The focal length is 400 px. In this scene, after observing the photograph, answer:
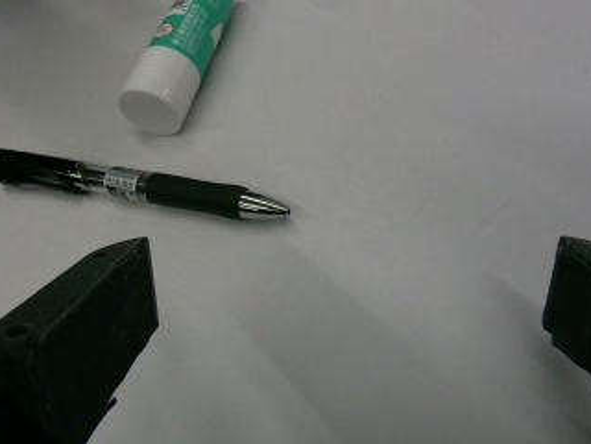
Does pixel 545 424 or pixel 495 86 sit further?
pixel 495 86

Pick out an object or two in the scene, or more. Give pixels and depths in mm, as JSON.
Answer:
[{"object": "green-and-white glue stick", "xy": [180, 56], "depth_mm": 165}, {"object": "black pen", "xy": [143, 185], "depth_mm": 148}]

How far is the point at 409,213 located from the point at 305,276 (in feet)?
0.129

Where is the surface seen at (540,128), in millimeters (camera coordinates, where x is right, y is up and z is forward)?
(84, 32, 134)

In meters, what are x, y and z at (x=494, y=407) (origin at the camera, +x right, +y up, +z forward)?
(0.049, -0.046, 0.096)

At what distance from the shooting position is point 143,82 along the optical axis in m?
0.156

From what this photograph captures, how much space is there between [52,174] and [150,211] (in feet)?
0.152

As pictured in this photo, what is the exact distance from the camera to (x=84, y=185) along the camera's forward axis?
16.0 centimetres

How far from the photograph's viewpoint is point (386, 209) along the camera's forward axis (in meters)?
0.132

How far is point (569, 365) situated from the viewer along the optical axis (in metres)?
0.097

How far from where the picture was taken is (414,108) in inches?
5.95

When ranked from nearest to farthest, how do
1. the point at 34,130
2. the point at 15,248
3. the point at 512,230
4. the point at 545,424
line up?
the point at 545,424 < the point at 512,230 < the point at 15,248 < the point at 34,130

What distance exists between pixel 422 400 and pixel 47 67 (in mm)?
249

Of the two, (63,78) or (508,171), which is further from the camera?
(63,78)

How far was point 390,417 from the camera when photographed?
101 millimetres

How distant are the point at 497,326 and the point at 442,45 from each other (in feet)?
0.390

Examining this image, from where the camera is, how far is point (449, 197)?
129 millimetres

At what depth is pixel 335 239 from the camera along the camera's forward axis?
130 millimetres
